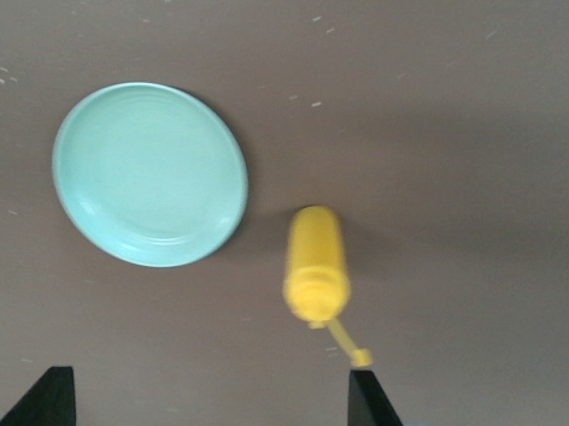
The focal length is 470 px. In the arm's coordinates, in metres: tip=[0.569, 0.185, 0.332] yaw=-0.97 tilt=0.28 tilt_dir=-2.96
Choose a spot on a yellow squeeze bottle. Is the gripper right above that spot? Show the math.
Yellow squeeze bottle: pixel (315, 289)
Where the gripper would land: (271, 148)
Offset right in the image ≈ 0.043 m
Offset up in the image ≈ -0.074 m
Image right, in the arm's axes = (cos(yaw), sin(yaw)) = (cos(-0.97), sin(-0.97)) = (0.565, -0.825)
Image up, in the arm's axes = (-sin(yaw), cos(yaw)) = (0.825, 0.565)
Move = offset right × image right + offset up × image up = 0.043 × (0.565, -0.825) + (-0.074) × (0.825, 0.565) = (-0.037, -0.077) m
Goal = tip + move = (0.569, 0.185) + (-0.037, -0.077) = (0.532, 0.108) m
Length of the move = √((-0.037)² + (-0.077)²) = 0.085 m
Lined up (within 0.02 m)? 0.085 ≥ 0.02, so no
